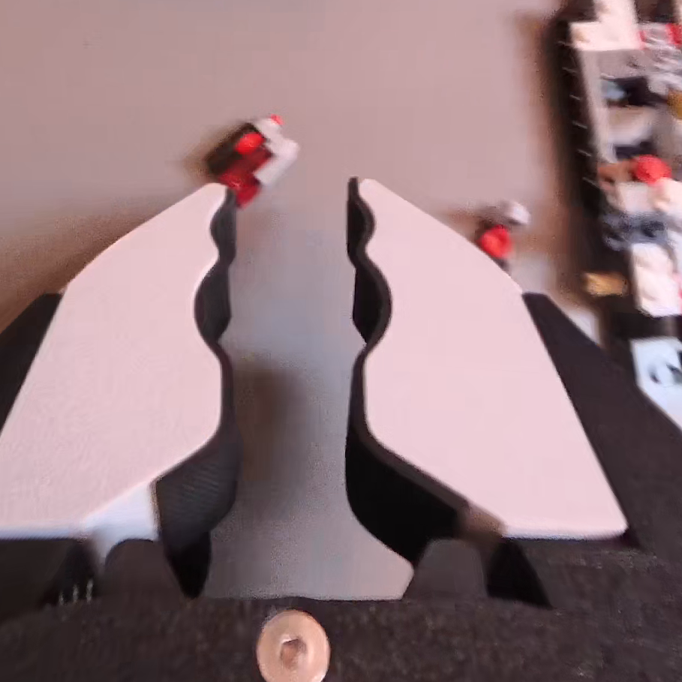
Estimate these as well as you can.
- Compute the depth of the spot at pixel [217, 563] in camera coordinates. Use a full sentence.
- By my estimate, the spot at pixel [217, 563] is 16.7 cm from the camera.
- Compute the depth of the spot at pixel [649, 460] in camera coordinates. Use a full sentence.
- By my estimate, the spot at pixel [649, 460] is 7.7 cm from the camera.
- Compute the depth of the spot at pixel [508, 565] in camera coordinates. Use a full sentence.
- By my estimate, the spot at pixel [508, 565] is 7.0 cm from the camera.
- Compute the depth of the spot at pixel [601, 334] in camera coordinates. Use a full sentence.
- By my estimate, the spot at pixel [601, 334] is 17.6 cm from the camera.
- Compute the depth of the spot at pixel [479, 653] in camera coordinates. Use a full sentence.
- By my estimate, the spot at pixel [479, 653] is 5.7 cm from the camera.
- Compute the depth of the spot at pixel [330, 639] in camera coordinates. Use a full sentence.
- By my estimate, the spot at pixel [330, 639] is 5.6 cm from the camera.
